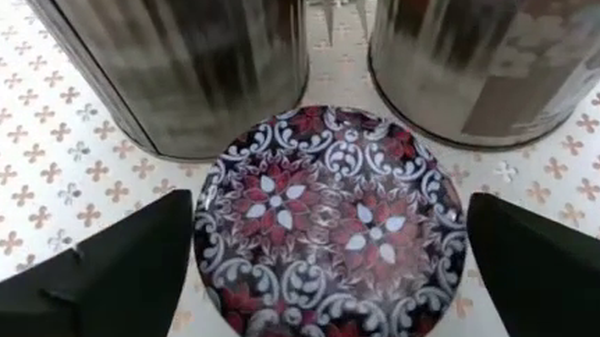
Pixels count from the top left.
In this image, the depth of the dark patterned red-and-white holder @ x=329, y=233 is roughly 0.091 m.
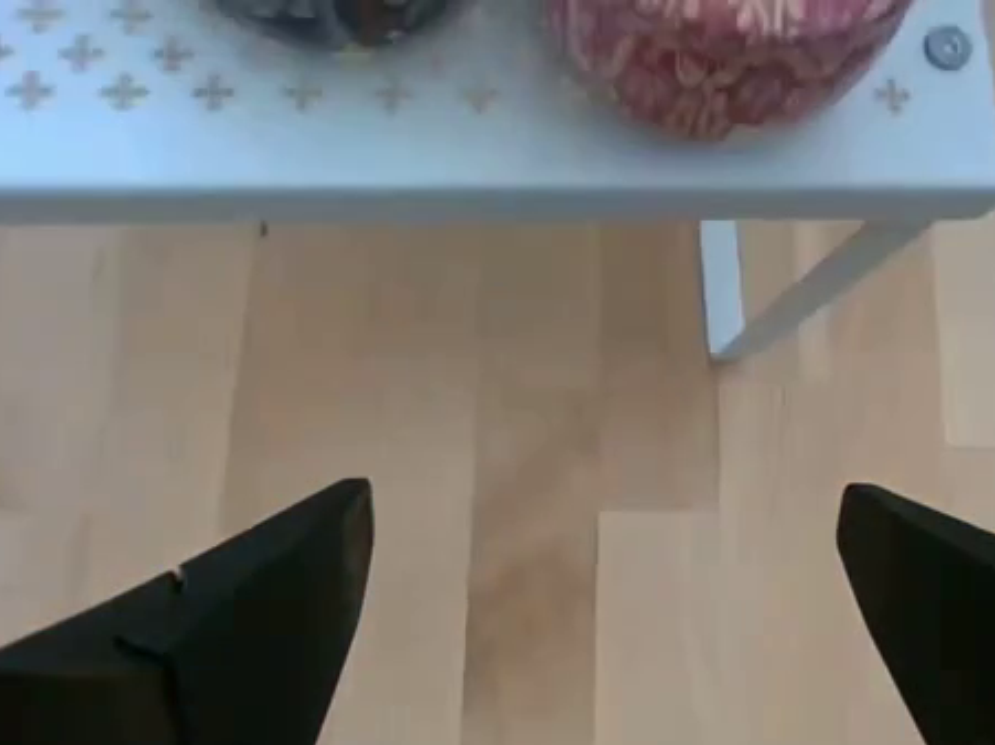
In this image, the depth of the pink holder @ x=731, y=54 is roughly 0.109 m.
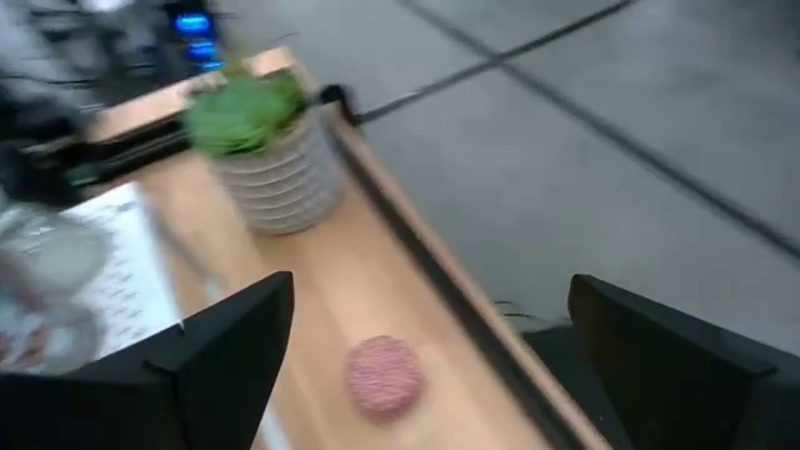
In this image, the depth of the pink candle stick holder @ x=383, y=373 is roughly 0.335 m.
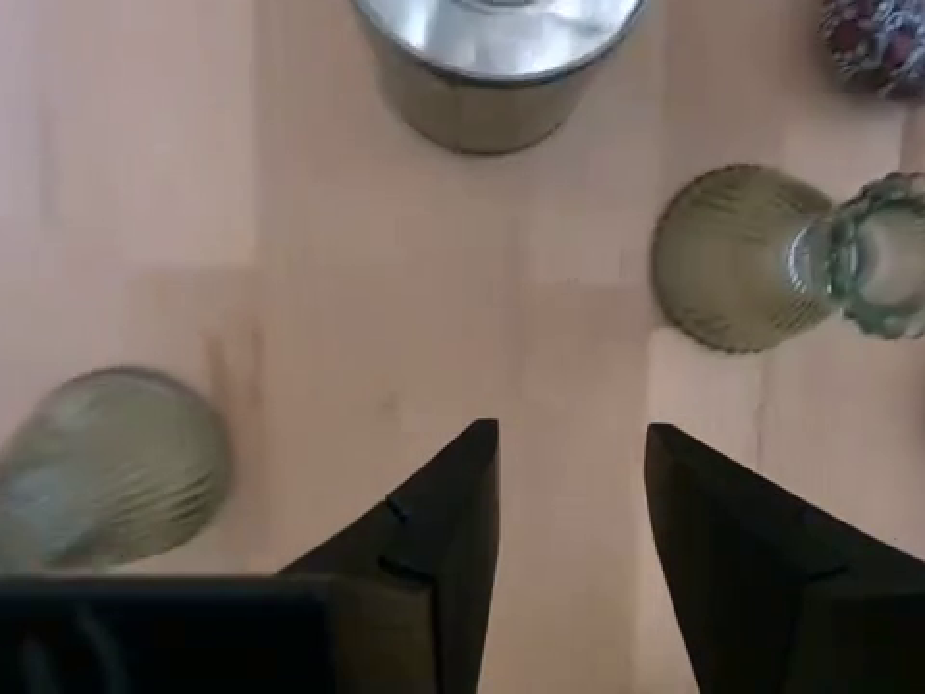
In this image, the depth of the silvery metal holder @ x=494, y=56 is roughly 0.133 m.
